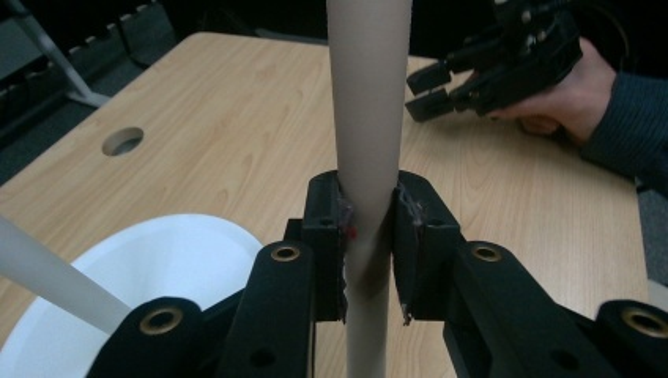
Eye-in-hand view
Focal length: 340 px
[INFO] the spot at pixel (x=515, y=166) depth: 31.9 cm
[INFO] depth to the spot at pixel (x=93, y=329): 25.1 cm
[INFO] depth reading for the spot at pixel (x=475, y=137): 34.7 cm
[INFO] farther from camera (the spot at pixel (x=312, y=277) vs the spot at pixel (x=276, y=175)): The spot at pixel (x=276, y=175)
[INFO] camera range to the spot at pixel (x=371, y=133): 8.1 cm
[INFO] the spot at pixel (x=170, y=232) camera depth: 29.7 cm
